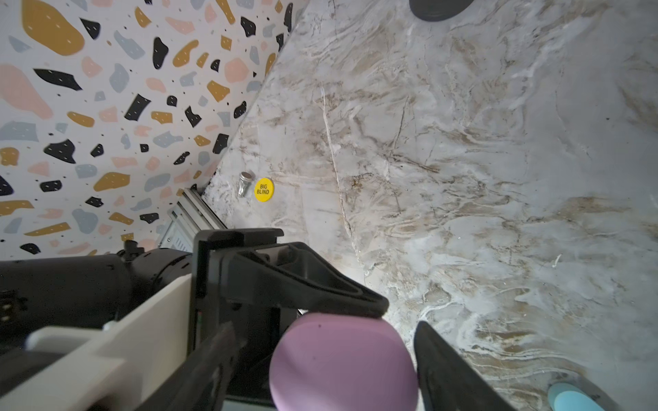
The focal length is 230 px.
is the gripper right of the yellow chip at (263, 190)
yes
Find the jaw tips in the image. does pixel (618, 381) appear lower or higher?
lower
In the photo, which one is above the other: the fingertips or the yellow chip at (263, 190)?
the yellow chip at (263, 190)
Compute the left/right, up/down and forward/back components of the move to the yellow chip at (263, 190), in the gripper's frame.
137 mm left, 112 mm down and 401 mm forward
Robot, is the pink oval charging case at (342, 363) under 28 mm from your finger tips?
yes
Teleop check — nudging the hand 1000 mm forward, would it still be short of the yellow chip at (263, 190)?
no
